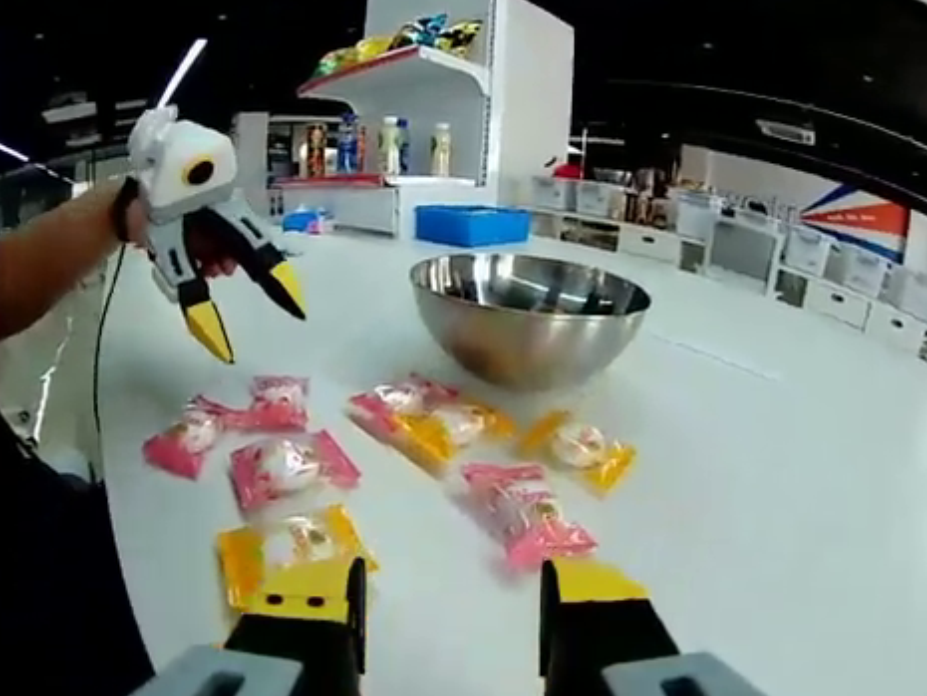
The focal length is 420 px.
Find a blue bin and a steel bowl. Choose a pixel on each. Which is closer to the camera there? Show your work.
Blue bin: at (461, 226), depth ≈ 97.2 cm
Steel bowl: at (527, 322), depth ≈ 25.9 cm
Depths: 25.9 < 97.2
Closer: steel bowl
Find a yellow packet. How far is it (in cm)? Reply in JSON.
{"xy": [573, 445], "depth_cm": 25.4}
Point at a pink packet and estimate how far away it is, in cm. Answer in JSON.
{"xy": [276, 467], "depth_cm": 21.8}
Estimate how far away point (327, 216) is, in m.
1.210
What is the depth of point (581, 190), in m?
2.526
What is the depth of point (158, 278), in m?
0.257
